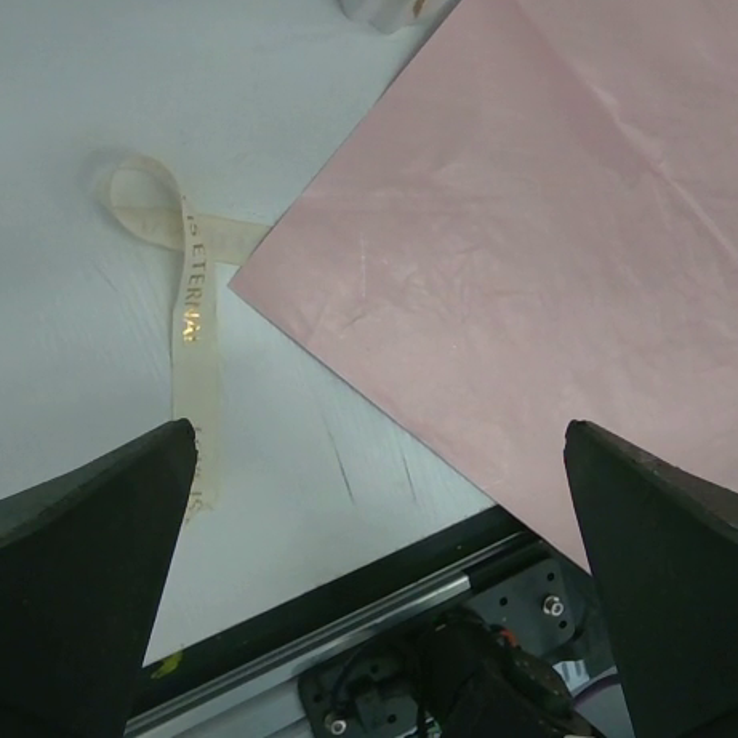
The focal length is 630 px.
[INFO] the paper at (610, 210) lateral displacement (mm): 160 right
[INFO] the cream ribbon side-to-side offset (mm): 99 left
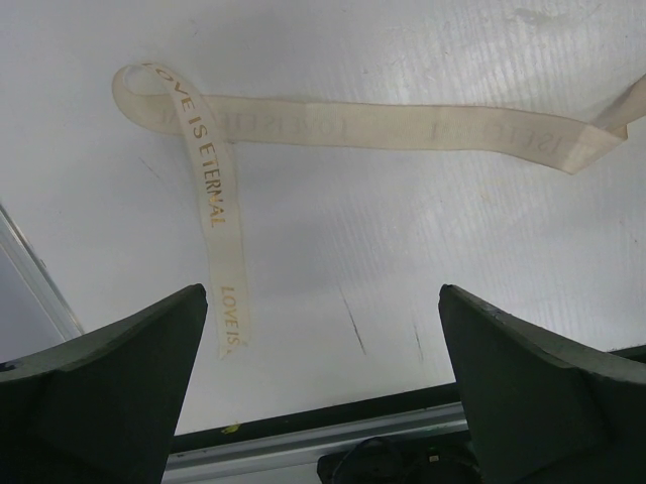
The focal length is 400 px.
[INFO] the cream ribbon at (561, 143) lateral displacement (mm): 137 right
